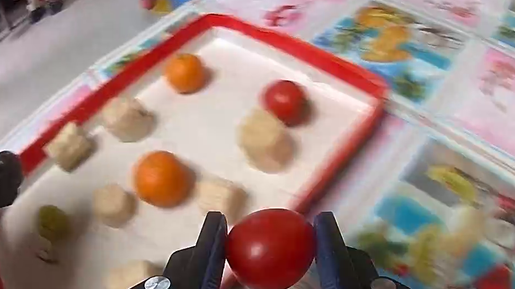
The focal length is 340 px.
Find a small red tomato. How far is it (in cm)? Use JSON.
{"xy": [282, 97], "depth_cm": 23.0}
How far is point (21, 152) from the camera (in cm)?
23.5
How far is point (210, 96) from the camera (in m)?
0.281
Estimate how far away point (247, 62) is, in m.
0.303
